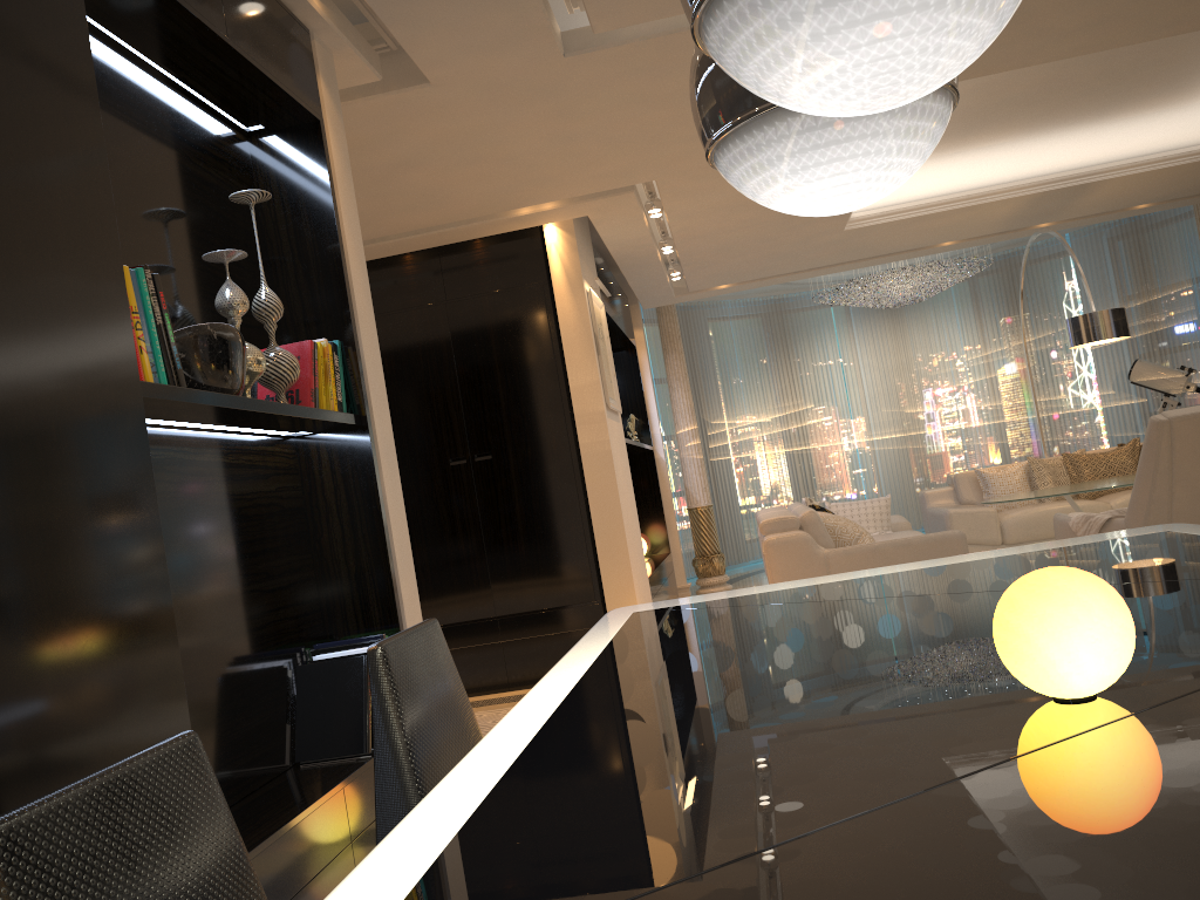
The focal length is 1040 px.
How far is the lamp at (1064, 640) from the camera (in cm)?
99.7
